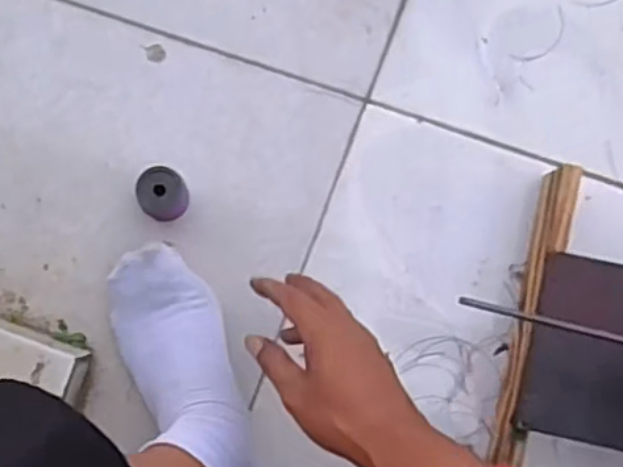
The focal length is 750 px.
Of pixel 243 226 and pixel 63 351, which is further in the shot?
pixel 243 226

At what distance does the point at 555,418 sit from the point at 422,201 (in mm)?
222

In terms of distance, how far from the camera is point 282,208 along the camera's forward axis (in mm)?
725

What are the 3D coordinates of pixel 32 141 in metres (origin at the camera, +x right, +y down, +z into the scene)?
(-0.277, -0.092, 0.718)

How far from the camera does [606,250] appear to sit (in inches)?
28.42

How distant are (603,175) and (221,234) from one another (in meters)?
0.354

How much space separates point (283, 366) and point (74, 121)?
1.158 ft

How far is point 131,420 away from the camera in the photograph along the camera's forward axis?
2.250 feet

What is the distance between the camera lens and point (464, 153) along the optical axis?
0.732 m

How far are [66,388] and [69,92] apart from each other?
292mm

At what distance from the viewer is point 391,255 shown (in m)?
0.720

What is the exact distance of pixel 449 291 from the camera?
2.353ft

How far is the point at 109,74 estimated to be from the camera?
73.1cm

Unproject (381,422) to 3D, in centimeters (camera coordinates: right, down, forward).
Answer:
(4.2, 11.8, 47.0)

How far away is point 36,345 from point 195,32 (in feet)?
1.111

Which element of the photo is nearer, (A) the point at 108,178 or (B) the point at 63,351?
(B) the point at 63,351

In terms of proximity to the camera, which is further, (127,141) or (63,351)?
(127,141)

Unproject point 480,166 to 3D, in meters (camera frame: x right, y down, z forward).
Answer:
(0.151, -0.060, 0.731)

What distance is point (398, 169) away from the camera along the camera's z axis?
72.6 cm

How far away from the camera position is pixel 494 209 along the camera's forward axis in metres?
0.731

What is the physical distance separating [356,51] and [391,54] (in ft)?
0.109
